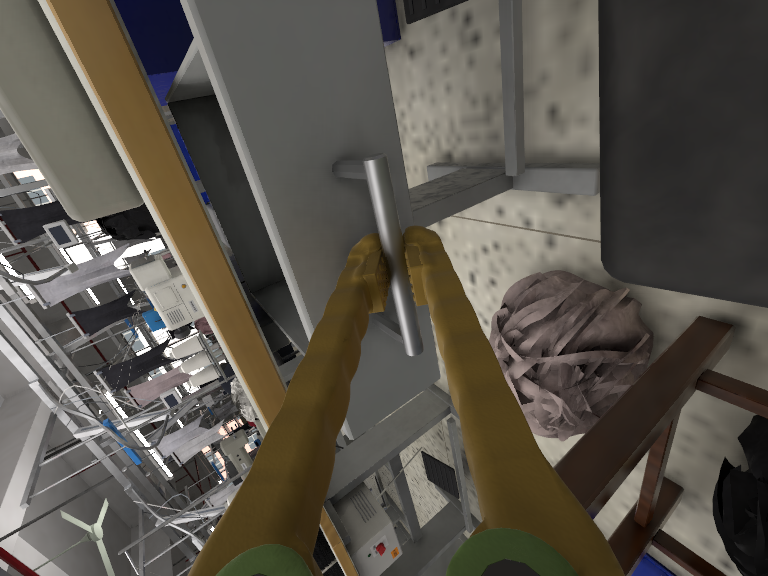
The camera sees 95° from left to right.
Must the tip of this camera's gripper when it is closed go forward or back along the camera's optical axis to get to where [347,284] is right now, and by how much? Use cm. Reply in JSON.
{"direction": "back", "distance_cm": 3.4}

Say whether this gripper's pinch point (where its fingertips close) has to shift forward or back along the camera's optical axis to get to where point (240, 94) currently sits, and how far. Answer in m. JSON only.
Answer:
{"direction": "back", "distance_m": 0.035}

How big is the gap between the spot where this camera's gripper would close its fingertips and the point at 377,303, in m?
0.04

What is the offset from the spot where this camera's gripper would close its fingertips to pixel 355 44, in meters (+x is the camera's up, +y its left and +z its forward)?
(0.093, 0.019, -0.016)

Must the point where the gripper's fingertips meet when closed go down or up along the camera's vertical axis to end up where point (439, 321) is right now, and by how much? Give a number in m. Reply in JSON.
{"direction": "down", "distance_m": 0.026}

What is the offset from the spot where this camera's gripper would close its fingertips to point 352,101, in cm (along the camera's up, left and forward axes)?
(7.1, 2.1, -1.0)

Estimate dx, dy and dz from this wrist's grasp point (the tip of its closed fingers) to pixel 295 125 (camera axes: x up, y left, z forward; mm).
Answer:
(55, 45, -21)

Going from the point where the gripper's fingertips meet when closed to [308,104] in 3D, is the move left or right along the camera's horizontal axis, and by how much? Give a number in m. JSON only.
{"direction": "left", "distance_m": 0.039}

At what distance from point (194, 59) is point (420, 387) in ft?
0.81

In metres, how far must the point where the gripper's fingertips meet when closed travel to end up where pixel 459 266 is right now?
1.05

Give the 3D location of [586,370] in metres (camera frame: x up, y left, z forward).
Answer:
(-0.167, -0.411, 0.710)

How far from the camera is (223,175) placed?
394 mm

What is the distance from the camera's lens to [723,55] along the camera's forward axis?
0.16 meters

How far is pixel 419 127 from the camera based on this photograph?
1.07 m

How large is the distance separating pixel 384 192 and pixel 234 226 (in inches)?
12.93

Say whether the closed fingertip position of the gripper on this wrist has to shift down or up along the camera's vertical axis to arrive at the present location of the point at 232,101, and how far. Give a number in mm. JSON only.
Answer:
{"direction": "up", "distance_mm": 57}

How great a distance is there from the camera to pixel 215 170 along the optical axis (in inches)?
15.28

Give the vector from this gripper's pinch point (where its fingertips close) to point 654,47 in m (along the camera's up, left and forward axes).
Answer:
(0.107, -0.132, 0.006)

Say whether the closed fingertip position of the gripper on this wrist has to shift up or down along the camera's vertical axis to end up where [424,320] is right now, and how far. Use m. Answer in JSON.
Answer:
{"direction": "down", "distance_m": 0.037}
